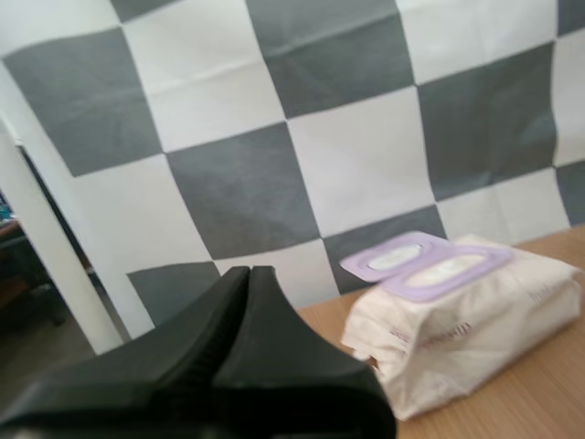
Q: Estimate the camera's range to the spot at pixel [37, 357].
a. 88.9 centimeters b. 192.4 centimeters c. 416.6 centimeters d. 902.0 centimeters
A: b.
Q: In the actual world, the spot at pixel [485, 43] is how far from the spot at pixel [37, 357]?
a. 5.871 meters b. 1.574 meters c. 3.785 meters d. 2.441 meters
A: d.
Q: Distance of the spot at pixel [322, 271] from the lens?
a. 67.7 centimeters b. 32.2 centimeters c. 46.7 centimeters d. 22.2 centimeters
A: c.
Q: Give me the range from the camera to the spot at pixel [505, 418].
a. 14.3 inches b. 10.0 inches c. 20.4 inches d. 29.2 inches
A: b.
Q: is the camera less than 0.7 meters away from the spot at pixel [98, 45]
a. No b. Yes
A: b.
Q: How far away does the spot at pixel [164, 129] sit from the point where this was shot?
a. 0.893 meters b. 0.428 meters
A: b.
